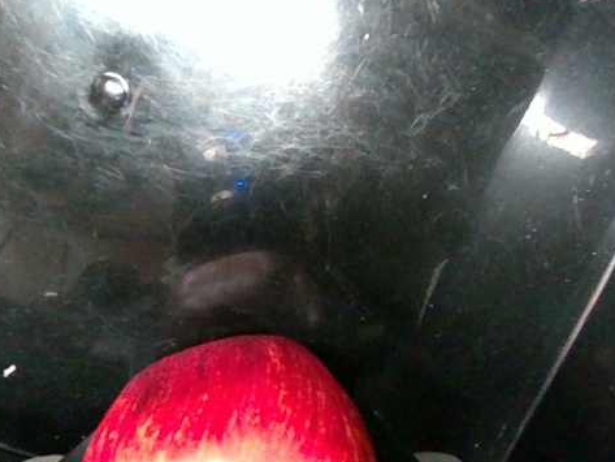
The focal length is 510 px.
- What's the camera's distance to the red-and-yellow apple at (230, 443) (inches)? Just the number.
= 3.3
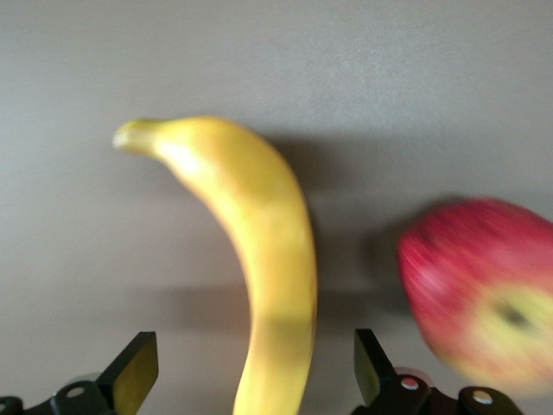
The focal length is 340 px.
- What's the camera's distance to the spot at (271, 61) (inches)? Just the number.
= 6.1
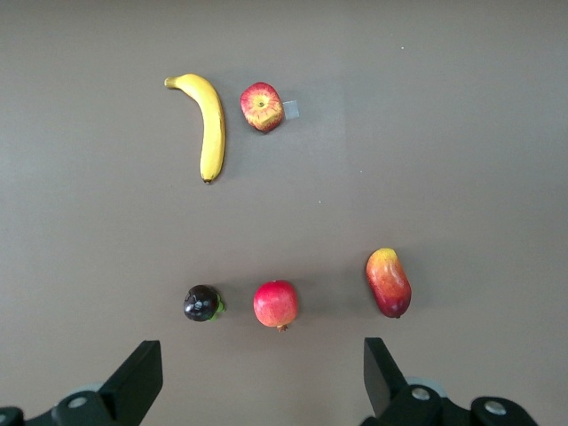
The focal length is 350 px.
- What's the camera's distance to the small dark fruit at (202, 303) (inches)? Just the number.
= 22.8
